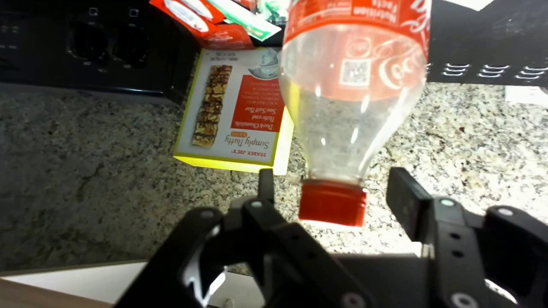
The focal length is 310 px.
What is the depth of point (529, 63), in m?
0.350
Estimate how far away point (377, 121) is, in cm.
13.4
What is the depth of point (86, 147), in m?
0.567
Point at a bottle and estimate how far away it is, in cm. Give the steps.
Position in the image: (354, 54)
Endpoints: (287, 107), (407, 114)
Apparent size = √((407 - 287)² + (114 - 107)²) = 120 px
Actual size ≈ 5.5 cm
Distance from the camera = focal length · actual size / apparent size = 310 · 5.5 / 120 = 14.2 cm
